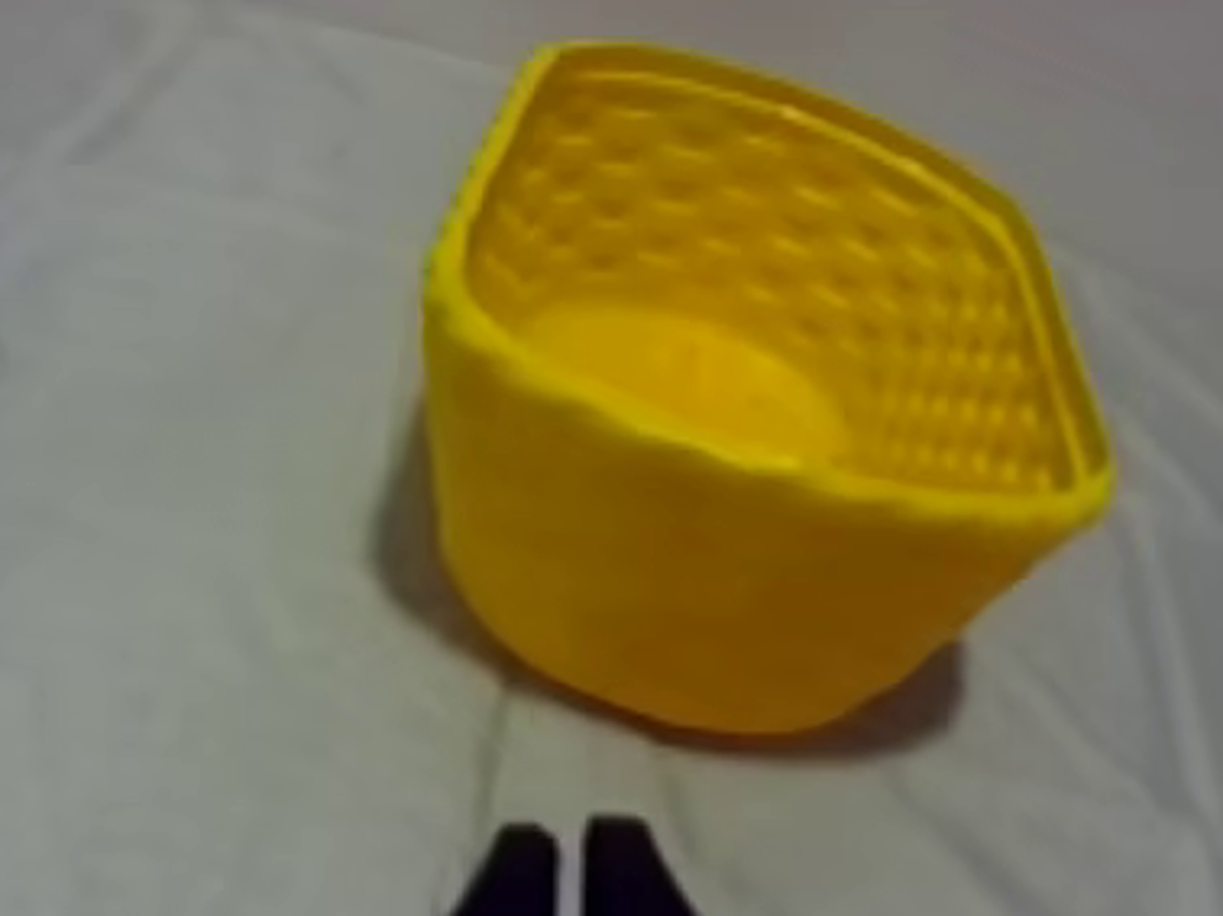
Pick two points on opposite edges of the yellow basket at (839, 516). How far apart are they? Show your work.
Real span ≈ 15.5 cm
Edges: (433, 271), (1045, 549)
Apparent span = √((1045 − 433)² + (549 − 271)²) = 672 px
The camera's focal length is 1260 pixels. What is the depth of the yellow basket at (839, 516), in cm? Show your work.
Distance from the camera = focal length × real span / apparent span = 1260 × 15.5 / 672 = 29.1 cm
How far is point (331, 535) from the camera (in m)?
0.358
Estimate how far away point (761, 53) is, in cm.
60.6
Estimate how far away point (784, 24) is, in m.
0.595
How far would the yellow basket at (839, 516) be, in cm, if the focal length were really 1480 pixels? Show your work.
Distance from the camera = focal length × real span / apparent span = 1480 × 15.5 / 672 = 34.1 cm
